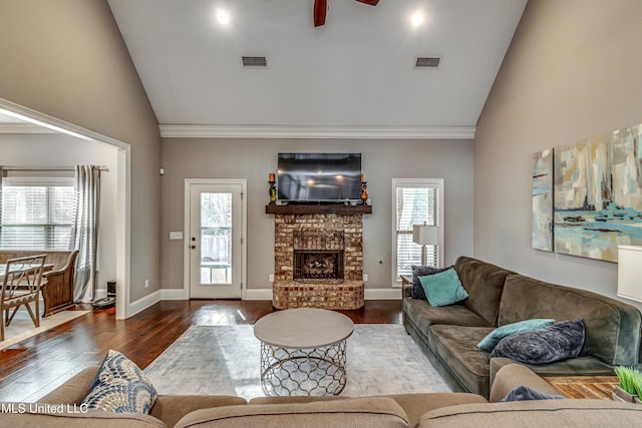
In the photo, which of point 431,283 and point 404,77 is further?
point 404,77

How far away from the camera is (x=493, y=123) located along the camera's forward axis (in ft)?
15.1

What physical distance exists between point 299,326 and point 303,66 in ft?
11.8

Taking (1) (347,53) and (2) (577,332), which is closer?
(2) (577,332)

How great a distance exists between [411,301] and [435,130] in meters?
3.17

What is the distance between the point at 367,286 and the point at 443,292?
1971mm

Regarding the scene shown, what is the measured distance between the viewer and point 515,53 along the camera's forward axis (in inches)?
157

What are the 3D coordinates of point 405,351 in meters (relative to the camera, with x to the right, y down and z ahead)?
(0.93, 1.50, 3.20)

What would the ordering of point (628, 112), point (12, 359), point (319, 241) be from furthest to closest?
1. point (319, 241)
2. point (12, 359)
3. point (628, 112)

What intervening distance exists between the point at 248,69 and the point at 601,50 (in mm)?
4067

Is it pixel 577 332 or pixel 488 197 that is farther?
pixel 488 197

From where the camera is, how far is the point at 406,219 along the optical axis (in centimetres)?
526

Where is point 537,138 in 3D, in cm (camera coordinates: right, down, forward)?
(265, -92, 360)

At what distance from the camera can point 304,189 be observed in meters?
5.06

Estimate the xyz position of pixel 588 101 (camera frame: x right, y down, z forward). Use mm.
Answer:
(2598, -1092, 2850)

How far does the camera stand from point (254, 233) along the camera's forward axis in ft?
17.1

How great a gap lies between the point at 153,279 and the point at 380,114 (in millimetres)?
4753

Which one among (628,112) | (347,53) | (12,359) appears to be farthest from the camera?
(347,53)

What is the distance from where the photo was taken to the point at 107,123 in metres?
3.85

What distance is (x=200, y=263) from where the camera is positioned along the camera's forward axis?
5172 mm

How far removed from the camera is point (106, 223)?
5102 mm

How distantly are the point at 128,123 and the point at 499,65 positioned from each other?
5503 mm

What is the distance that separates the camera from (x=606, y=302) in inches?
77.2
